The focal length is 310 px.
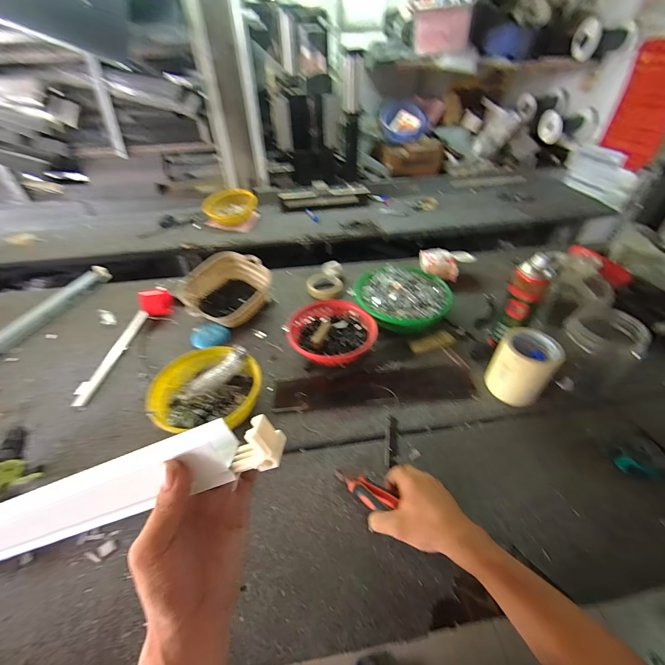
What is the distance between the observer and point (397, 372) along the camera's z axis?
689 mm

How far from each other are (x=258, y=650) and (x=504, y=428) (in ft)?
1.68

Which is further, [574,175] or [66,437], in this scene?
[574,175]

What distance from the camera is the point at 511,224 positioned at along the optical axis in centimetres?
155.4

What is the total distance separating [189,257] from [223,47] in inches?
36.83

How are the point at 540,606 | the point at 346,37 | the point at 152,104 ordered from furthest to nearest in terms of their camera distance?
1. the point at 346,37
2. the point at 152,104
3. the point at 540,606

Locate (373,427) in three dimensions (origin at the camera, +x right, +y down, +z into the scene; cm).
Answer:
(7.7, 18.0, 59.7)

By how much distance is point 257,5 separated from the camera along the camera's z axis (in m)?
1.38

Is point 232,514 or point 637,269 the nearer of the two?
point 232,514

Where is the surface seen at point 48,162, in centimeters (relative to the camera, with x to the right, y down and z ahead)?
(-147.4, -88.3, 163.2)

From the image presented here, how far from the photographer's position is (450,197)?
1823mm

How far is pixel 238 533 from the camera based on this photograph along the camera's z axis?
285 mm

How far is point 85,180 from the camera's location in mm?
1718

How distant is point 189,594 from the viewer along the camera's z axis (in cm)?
23.0

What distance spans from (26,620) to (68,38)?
1.98 m

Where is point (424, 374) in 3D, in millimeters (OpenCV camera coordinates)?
(202, 92, 687)

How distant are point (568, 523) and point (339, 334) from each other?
51.3 cm

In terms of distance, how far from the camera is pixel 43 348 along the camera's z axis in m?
0.79

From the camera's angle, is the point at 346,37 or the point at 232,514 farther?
the point at 346,37

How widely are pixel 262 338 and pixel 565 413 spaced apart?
2.205 ft

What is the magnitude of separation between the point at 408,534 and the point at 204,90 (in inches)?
74.81

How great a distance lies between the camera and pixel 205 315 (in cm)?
77.4

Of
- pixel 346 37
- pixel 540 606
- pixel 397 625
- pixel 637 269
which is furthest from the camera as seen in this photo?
pixel 346 37
